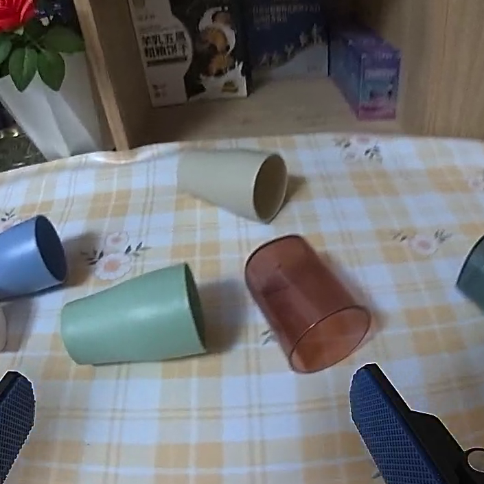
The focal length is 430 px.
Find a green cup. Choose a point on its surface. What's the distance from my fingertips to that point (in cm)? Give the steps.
Where the fingertips would meet: pixel (191, 381), depth ~ 12.9 cm
Green cup: pixel (133, 318), depth ~ 30.1 cm
Ahead = object depth - fingertip depth = 30.1 - 12.9 = 17.2 cm
Right of the fingertips ~ -4.0 cm
Down from the fingertips ~ 0.2 cm
Total distance = sqrt(ahead**2 + right**2 + down**2) = sqrt(17.2**2 + (-4.0)**2 + 0.2**2) = 17.7 cm
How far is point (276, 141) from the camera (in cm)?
53.6
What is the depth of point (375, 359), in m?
0.307
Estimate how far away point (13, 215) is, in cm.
51.6
